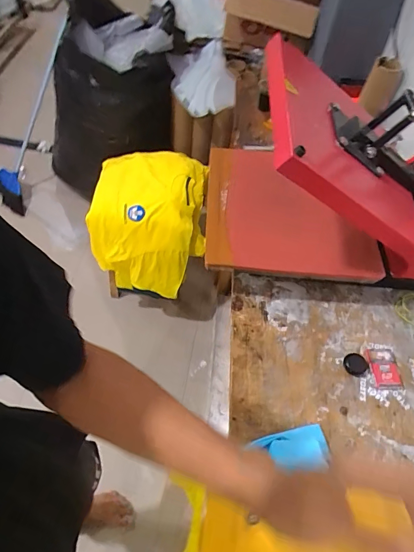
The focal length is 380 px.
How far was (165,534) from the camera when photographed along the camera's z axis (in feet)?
3.98

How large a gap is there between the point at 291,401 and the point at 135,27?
142.8 centimetres

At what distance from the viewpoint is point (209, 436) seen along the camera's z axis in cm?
34.1

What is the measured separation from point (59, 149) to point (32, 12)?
115.2 centimetres

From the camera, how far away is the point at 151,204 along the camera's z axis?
124.3 centimetres

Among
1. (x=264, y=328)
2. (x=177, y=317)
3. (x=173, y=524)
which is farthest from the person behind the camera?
(x=177, y=317)

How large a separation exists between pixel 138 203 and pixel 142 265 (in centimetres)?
21.8

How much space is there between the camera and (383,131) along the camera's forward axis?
755mm

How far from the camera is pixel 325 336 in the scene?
855mm

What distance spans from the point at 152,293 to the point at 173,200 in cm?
38.8

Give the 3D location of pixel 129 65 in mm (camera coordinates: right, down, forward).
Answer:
(-270, -728, 1332)

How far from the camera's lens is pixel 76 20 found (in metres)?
1.20

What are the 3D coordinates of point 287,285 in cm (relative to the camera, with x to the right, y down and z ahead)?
(19.4, 2.3, 92.1)

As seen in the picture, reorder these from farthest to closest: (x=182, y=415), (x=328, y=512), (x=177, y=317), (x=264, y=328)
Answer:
(x=177, y=317) > (x=264, y=328) > (x=182, y=415) > (x=328, y=512)

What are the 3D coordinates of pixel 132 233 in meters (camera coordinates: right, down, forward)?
(-0.245, -0.142, 1.274)

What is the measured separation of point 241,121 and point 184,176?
30.8 cm

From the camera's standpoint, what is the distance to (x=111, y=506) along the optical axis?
1246mm

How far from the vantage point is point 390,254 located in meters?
0.88

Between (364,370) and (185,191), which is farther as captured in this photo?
(185,191)

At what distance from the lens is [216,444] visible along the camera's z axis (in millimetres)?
330

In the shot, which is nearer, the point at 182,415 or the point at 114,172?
the point at 182,415

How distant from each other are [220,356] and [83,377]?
1145 mm

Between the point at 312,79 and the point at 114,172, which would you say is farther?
the point at 114,172
